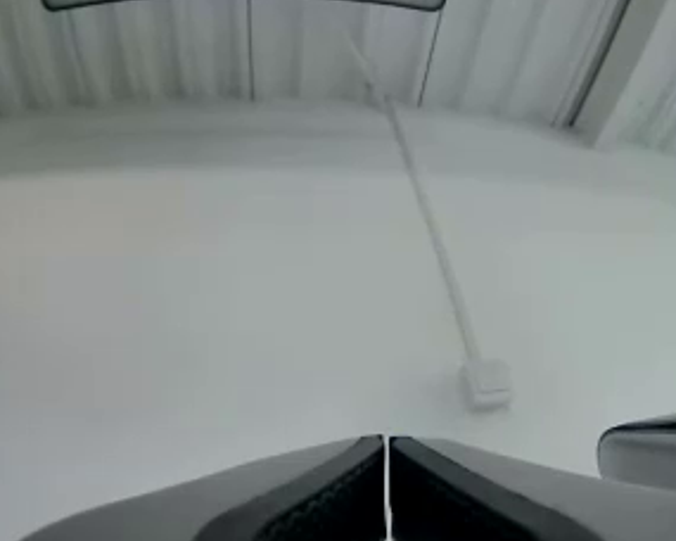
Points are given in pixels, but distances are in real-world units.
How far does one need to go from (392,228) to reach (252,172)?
44.5 cm

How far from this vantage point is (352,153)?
43.49 inches

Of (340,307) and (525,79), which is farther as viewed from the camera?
(525,79)

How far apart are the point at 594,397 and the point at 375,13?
1.34 meters

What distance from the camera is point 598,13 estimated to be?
990 mm

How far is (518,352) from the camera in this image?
2.240 ft

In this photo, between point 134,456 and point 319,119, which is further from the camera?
point 319,119

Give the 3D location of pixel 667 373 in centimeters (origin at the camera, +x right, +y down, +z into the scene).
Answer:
(79.0, 26.3, 64.3)

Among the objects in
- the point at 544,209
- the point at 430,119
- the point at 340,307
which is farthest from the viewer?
the point at 430,119

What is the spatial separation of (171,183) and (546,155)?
131.9 cm

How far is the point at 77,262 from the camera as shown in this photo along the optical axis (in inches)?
30.79

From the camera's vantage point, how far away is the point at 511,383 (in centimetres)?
59.8

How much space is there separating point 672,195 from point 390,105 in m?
1.31

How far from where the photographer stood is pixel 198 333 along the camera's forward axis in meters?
0.69

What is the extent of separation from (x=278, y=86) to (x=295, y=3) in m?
0.32

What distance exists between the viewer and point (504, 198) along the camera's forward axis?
3.313 ft

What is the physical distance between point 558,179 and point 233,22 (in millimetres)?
1291

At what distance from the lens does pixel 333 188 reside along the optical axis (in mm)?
986

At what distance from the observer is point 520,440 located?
568 millimetres

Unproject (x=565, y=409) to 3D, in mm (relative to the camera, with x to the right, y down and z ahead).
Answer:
(444, 282, 601)

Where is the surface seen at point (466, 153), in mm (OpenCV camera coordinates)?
(442, -413, 1159)

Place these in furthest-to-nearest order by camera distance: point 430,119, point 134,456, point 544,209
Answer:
point 430,119 → point 544,209 → point 134,456

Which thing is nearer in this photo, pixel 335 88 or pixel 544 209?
pixel 544 209
